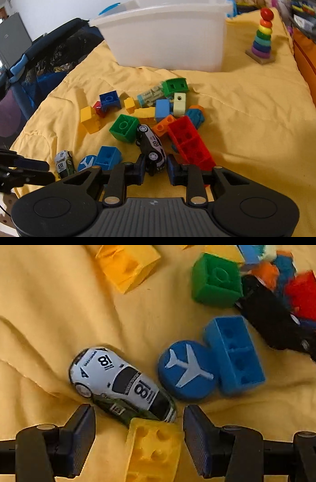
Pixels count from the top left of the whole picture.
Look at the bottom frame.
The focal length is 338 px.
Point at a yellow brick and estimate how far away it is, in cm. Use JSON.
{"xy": [150, 457], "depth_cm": 14.9}
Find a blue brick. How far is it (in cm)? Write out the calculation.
Pixel: (234, 361)
Opposite edges: (220, 316), (245, 391)
Size in pixels = sqrt((245 - 220)**2 + (391 - 316)**2) = 79 px
Physical size ~ 5.1 cm
Distance from the camera = focal length * physical size / size in pixels = 338 * 5.1 / 79 = 21.8 cm
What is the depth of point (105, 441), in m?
0.17
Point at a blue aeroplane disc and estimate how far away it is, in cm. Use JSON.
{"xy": [186, 369], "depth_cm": 20.1}
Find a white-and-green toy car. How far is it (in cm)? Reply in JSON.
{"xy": [123, 383], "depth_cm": 17.0}
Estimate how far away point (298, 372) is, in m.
0.25
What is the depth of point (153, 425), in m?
0.15
